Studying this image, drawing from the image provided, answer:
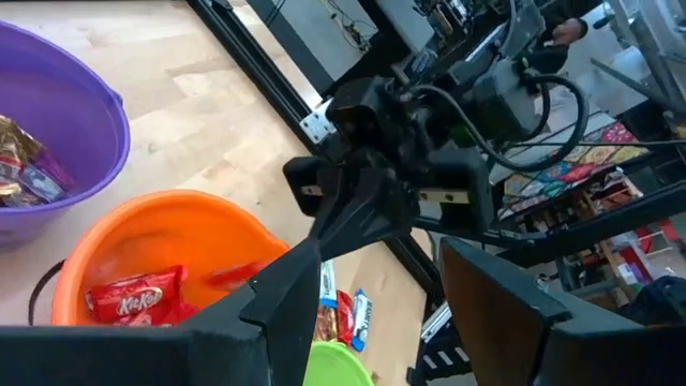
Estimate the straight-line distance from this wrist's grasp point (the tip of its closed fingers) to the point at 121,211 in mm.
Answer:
196

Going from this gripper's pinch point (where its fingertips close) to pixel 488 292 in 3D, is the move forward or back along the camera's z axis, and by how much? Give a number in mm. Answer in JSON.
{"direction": "back", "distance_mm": 33}

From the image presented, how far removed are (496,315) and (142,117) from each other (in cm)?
46.9

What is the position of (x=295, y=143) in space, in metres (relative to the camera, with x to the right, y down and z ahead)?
(-0.093, -0.098, 0.642)

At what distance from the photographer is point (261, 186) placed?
52.7cm

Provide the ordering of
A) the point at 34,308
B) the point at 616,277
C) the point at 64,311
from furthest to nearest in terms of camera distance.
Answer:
1. the point at 616,277
2. the point at 34,308
3. the point at 64,311

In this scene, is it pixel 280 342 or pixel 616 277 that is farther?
pixel 616 277

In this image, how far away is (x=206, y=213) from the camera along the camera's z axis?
0.289 metres

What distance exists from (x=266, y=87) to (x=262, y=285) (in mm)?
613

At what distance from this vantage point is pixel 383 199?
0.255 meters

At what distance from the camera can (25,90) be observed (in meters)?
0.277

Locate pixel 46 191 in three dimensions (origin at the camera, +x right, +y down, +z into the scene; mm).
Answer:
(-261, -4, 300)

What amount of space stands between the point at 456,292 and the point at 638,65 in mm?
5394

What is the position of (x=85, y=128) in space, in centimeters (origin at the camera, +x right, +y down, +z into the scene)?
(-22.3, -5.8, 29.4)

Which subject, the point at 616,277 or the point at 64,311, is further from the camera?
the point at 616,277

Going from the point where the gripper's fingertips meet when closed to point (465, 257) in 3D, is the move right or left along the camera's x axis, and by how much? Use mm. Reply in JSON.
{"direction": "right", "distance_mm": 20}

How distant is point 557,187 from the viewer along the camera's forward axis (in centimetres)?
354.2

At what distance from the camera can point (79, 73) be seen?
275mm

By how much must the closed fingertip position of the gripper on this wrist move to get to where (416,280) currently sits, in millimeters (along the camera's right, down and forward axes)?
(140, 160, 630)

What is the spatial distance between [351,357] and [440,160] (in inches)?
8.53

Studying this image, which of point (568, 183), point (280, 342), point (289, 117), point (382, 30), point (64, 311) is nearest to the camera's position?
point (280, 342)

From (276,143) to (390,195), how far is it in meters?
0.391

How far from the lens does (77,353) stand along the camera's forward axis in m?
0.035

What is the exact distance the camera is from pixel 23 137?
11.34 inches

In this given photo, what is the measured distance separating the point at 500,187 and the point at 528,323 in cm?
429.9

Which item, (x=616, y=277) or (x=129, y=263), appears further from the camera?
(x=616, y=277)

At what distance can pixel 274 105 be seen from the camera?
0.641 metres
